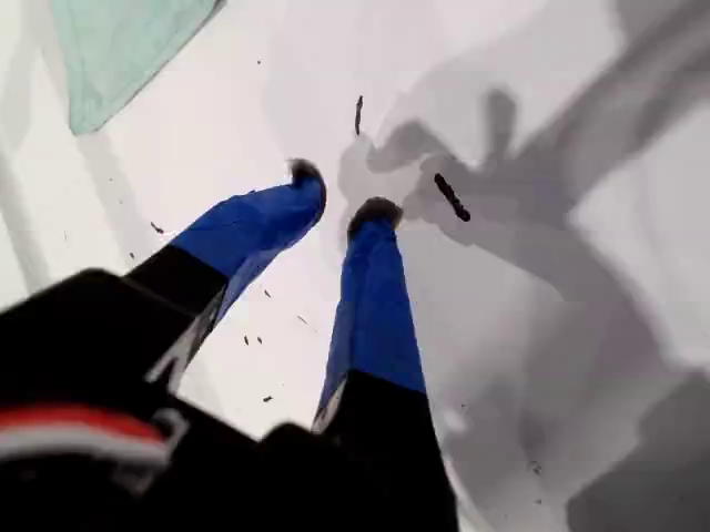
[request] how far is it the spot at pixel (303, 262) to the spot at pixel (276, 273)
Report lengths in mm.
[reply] About 17 millimeters.
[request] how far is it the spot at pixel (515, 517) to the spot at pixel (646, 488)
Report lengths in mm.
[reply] About 43 millimeters.
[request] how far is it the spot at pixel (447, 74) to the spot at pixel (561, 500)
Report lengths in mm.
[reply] About 126 millimeters.
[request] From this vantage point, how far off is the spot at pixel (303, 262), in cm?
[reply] About 20.6 centimeters.
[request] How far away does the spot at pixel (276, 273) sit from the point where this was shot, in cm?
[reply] About 21.7 centimeters.
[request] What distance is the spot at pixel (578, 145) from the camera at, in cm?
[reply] About 13.4 centimeters.
